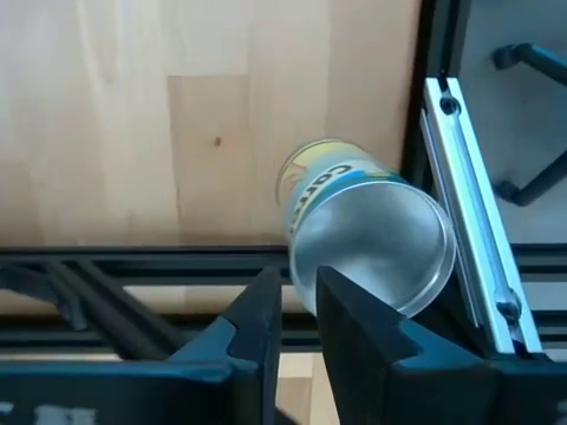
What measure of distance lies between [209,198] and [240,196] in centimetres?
2.0

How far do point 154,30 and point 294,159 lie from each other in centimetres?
10.7

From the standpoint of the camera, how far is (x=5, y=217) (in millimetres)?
238

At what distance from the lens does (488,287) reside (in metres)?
0.175

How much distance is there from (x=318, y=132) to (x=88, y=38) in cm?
14.3

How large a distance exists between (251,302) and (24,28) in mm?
221

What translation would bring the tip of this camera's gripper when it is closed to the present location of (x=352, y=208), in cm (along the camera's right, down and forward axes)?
(2.3, -2.2, 3.7)

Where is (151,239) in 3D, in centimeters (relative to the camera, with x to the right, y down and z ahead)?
(-8.9, 1.8, 25.1)

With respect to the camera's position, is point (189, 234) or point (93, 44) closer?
point (93, 44)

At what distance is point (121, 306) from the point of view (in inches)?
7.66

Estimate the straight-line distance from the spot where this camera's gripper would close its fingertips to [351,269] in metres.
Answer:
0.046

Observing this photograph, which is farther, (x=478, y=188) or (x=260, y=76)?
(x=260, y=76)

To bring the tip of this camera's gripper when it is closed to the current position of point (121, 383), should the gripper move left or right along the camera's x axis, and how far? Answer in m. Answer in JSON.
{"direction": "left", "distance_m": 0.018}

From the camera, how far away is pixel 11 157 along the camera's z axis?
225 mm

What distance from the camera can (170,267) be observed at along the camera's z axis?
0.793 ft

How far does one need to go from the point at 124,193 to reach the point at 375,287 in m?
0.168

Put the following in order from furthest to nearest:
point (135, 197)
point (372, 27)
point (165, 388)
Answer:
1. point (135, 197)
2. point (372, 27)
3. point (165, 388)

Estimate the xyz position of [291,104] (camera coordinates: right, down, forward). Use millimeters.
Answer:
(4, -64, 230)

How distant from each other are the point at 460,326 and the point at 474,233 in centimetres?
4.4

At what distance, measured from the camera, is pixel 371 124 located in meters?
0.238

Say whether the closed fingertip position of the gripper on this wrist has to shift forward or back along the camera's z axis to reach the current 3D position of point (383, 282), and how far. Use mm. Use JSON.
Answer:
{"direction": "forward", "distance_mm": 44}

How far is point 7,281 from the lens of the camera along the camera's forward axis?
223mm

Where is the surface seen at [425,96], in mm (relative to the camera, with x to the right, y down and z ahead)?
(82, -68, 228)

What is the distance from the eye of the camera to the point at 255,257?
9.77 inches

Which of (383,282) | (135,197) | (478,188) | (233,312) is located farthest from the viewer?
(135,197)

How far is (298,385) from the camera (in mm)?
284

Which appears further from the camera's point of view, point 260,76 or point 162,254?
point 162,254
